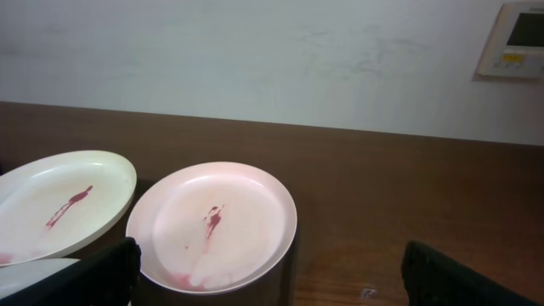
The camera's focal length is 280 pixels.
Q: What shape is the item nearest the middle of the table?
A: Round, slightly oval
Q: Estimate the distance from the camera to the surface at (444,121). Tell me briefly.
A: The depth is 0.595m.
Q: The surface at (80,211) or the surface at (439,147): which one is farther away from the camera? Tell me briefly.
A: The surface at (439,147) sits farther back.
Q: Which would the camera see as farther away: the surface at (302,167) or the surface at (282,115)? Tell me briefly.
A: The farther one is the surface at (282,115).
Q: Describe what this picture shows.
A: Pale plates with reddish smears sit on the left of a dark brown wooden surface against a white wall, with a light-coloured panel with a dark screen at the upper right and dark gripper fingers at the lower edges.
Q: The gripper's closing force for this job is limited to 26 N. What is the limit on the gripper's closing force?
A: The closing force is limited to 26 N.
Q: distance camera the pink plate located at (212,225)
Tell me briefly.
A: Its depth is about 0.324m.
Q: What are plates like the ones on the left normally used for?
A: Serving or holding food
